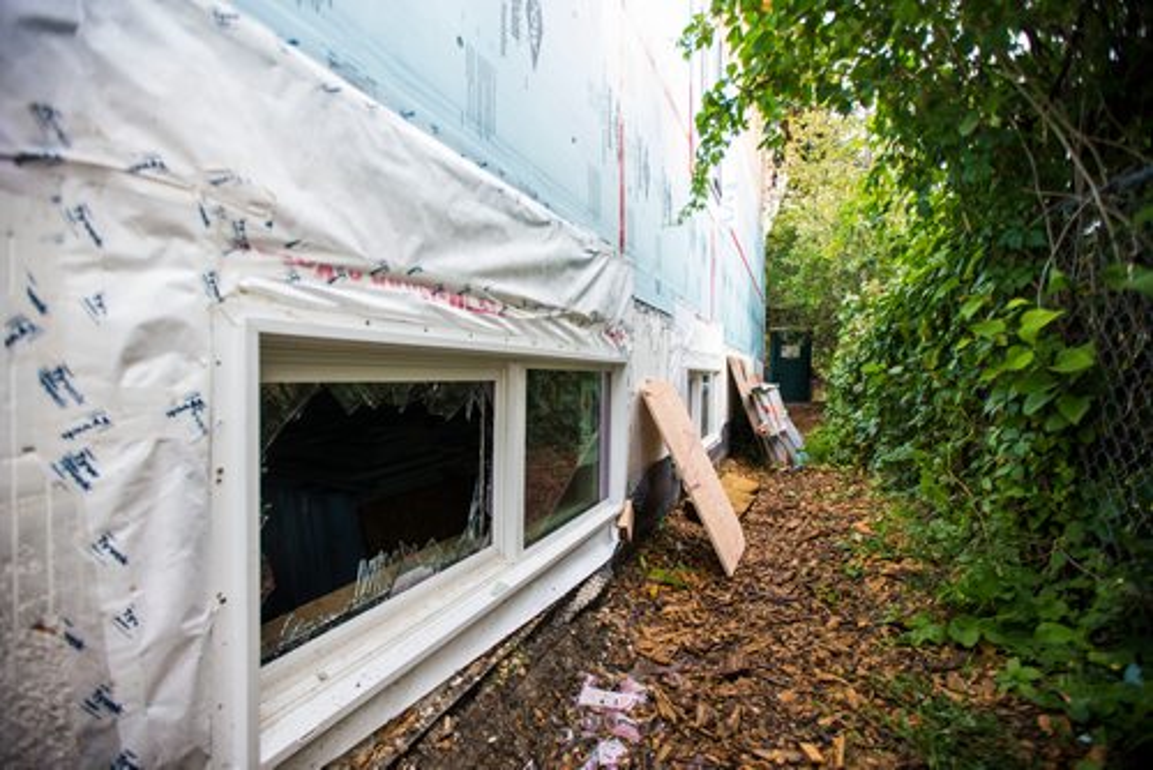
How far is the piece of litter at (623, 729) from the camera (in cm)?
215.2
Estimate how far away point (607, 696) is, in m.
2.320
